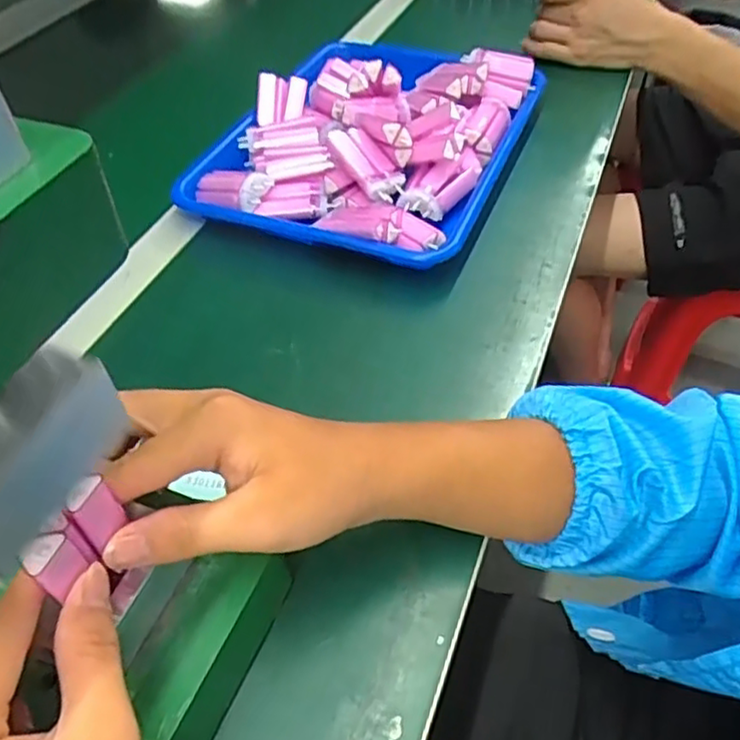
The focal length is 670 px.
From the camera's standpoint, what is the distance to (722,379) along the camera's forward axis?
1.398 m

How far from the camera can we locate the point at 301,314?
0.471m

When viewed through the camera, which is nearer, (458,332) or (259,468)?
(259,468)

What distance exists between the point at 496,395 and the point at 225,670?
0.223 meters

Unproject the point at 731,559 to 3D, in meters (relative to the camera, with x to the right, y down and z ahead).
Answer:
(0.187, 0.098, 0.344)

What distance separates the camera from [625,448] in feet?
1.113

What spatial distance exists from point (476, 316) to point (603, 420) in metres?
0.137

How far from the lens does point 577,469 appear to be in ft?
1.098

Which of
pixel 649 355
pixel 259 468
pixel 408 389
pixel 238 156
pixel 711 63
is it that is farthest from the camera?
pixel 649 355

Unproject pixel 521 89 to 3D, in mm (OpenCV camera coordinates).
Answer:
(139, -257, 609)

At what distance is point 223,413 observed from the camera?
10.74 inches

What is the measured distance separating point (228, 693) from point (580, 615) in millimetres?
308

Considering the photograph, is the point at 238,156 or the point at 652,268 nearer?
the point at 238,156

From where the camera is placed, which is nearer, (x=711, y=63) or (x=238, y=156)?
(x=238, y=156)

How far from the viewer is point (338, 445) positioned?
0.296 meters

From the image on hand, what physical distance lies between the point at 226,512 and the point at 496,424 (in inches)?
5.90

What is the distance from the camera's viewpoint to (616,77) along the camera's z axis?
71.6 centimetres

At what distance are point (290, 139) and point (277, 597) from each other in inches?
15.14

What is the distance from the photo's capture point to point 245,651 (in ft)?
1.045

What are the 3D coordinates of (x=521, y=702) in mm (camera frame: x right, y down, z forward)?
(105, 232, 464)

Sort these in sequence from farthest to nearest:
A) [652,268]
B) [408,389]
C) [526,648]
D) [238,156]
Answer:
[652,268] > [238,156] > [526,648] > [408,389]

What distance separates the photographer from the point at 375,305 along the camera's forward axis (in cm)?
47.2

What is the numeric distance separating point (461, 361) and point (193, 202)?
256 millimetres
